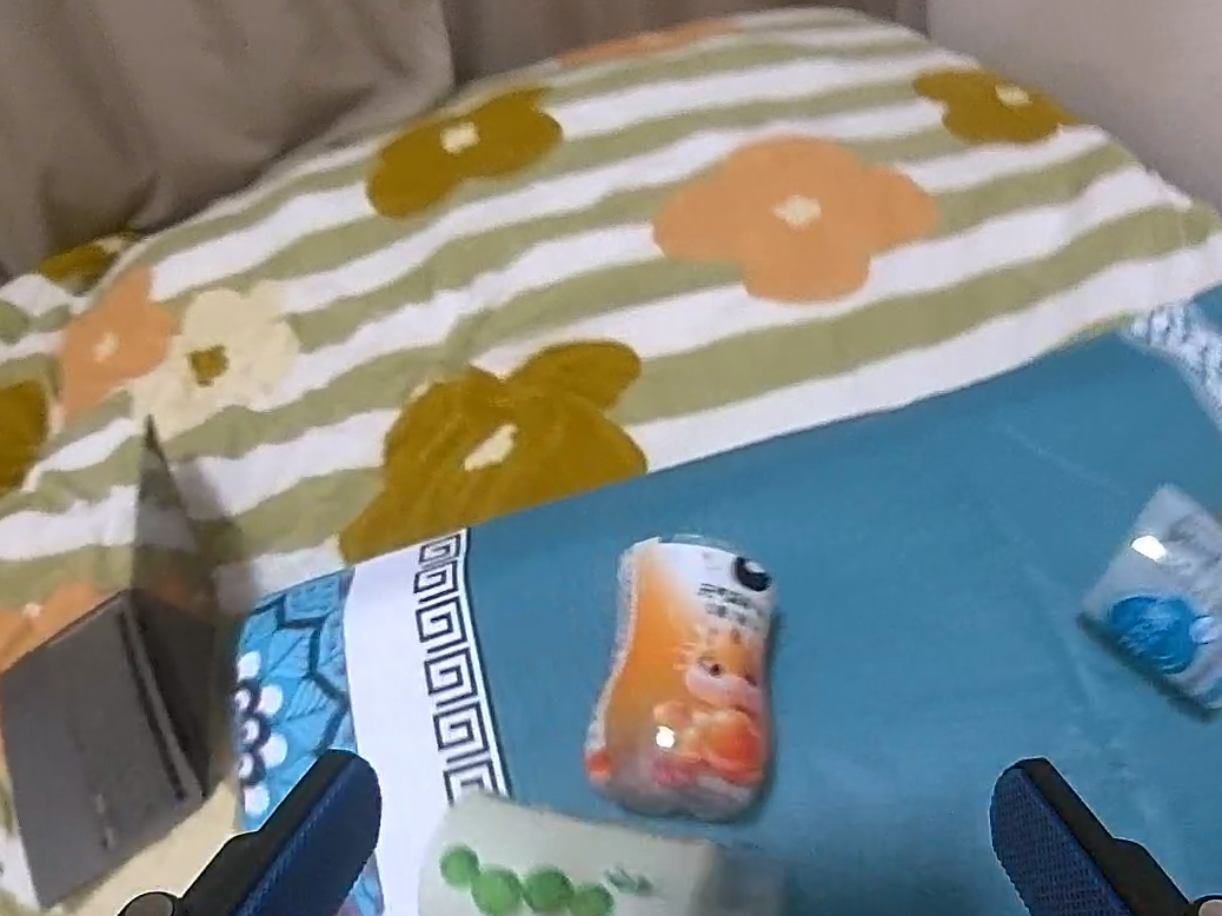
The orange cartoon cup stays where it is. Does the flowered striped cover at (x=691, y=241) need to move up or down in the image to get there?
Down.

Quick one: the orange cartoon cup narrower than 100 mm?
Yes.

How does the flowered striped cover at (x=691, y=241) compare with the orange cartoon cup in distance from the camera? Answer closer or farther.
Farther.

